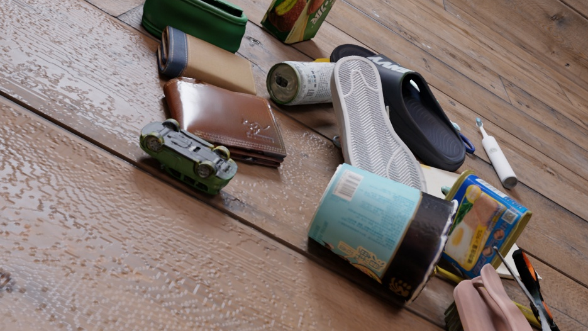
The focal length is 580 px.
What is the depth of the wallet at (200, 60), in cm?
70.4
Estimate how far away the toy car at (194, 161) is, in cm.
52.9
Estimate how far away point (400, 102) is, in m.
0.848
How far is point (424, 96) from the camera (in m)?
1.051
